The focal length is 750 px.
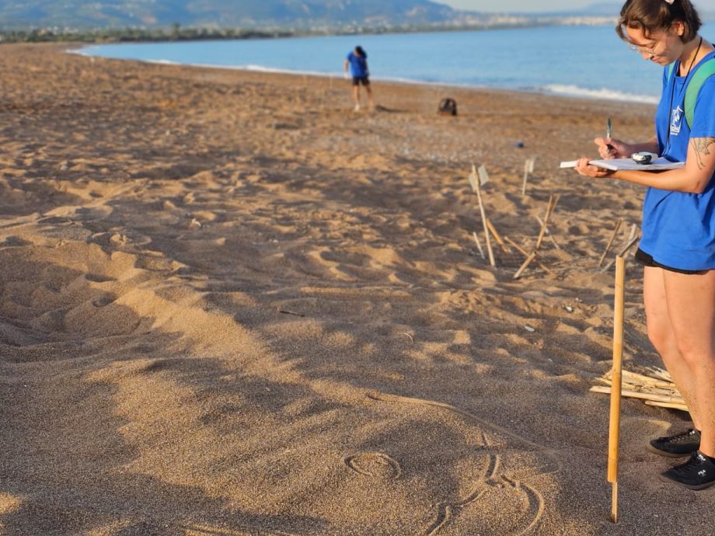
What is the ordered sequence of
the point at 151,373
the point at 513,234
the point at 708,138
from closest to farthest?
1. the point at 708,138
2. the point at 151,373
3. the point at 513,234

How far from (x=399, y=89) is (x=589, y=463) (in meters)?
19.7

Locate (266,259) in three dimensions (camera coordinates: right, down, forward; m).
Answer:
(-0.59, -0.05, 4.87)

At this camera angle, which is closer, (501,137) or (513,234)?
(513,234)

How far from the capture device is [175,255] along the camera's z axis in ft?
15.6

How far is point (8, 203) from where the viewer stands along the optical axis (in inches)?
239

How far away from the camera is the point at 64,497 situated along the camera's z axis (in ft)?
7.26

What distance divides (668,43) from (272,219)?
13.1ft

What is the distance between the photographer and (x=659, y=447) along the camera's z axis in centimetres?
277

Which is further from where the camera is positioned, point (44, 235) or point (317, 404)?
point (44, 235)

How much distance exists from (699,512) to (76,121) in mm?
10281

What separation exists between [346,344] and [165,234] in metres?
2.19

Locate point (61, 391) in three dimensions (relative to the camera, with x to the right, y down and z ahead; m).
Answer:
(-1.16, 0.48, 2.94)

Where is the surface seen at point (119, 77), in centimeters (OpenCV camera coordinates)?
(-628, -503, 1968)

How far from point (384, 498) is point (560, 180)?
6667 mm

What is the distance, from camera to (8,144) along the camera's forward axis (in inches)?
336

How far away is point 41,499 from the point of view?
7.15 feet

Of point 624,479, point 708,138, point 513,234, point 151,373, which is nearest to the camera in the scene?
point 708,138

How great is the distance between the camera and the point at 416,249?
5353 mm

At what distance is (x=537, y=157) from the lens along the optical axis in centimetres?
1016

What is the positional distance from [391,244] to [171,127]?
641 cm

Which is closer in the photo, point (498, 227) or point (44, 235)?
point (44, 235)

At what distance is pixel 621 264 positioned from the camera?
86.3 inches
